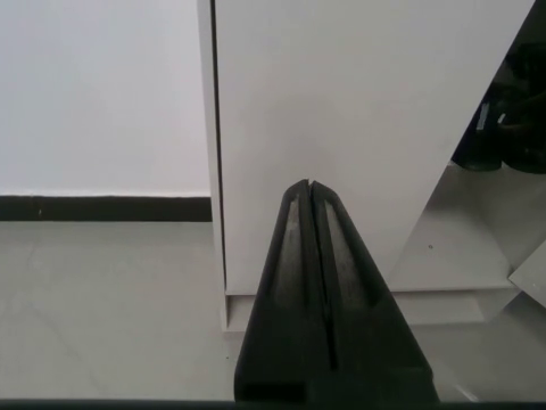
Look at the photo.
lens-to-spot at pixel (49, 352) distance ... 62.9 centimeters.
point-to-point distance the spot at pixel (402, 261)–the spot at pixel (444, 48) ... 41.1 centimeters.
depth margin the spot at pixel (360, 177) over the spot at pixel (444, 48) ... 9.9 centimeters.
